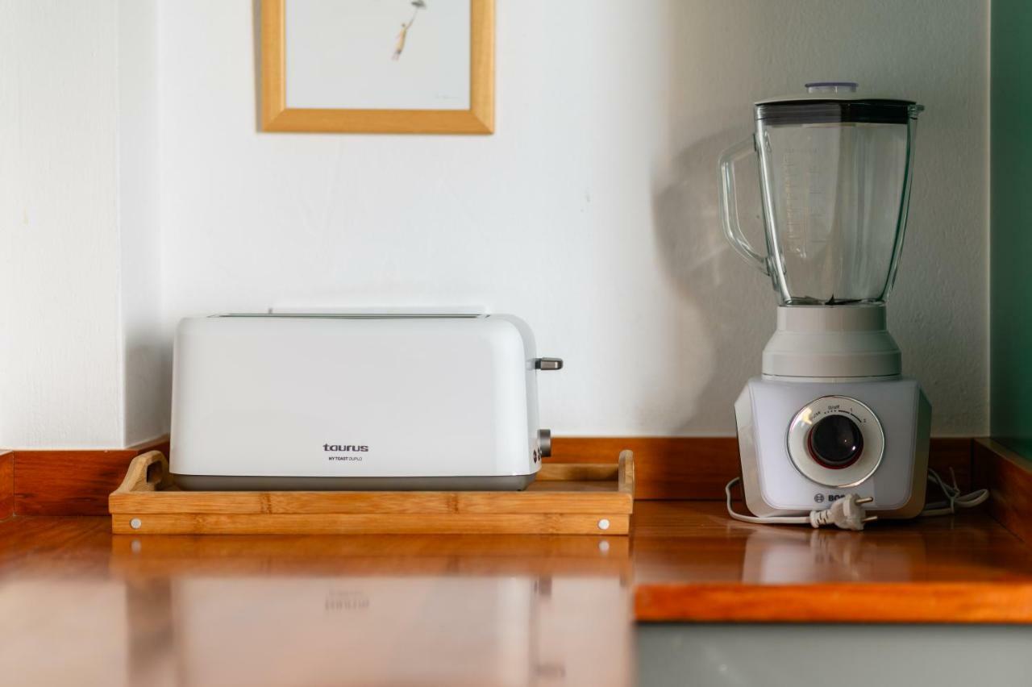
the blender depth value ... 151 centimetres
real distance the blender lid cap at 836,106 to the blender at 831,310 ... 20 centimetres
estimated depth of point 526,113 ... 165 centimetres
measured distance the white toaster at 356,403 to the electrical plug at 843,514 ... 46 centimetres
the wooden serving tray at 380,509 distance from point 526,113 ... 44 centimetres
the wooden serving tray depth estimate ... 149 centimetres
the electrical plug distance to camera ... 147 centimetres
